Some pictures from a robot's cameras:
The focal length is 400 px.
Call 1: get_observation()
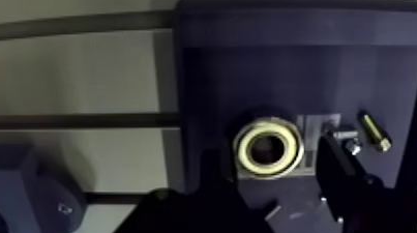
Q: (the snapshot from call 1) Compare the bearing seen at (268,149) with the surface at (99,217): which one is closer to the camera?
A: the bearing seen at (268,149)
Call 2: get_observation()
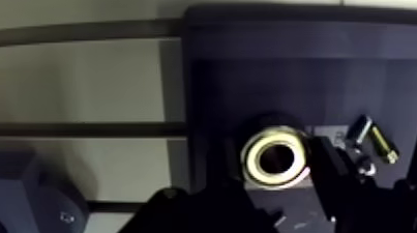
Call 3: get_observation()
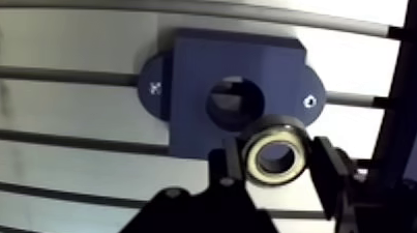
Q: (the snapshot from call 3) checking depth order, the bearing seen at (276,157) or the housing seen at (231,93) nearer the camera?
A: the bearing
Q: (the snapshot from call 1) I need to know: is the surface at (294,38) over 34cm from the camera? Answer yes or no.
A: no
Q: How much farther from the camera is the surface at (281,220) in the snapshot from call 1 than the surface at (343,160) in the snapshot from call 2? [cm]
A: 6.7cm
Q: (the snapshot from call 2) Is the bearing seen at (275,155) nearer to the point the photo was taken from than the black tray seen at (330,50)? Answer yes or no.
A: no
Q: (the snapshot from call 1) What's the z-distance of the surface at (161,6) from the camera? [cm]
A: 16.7cm
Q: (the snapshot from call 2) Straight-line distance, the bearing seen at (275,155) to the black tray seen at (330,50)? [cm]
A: 6.0cm
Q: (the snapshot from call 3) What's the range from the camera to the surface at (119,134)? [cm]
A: 26.8cm
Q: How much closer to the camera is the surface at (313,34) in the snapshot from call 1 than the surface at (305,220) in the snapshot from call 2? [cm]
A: 6.8cm
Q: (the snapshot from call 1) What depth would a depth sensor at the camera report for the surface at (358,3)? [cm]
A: 14.8cm
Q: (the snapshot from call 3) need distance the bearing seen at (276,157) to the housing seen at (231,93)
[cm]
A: 7.9cm
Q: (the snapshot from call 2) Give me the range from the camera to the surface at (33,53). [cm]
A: 17.0cm
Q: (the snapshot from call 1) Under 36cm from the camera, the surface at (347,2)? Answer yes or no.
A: yes
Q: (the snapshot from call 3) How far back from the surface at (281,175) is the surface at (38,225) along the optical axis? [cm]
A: 12.9cm
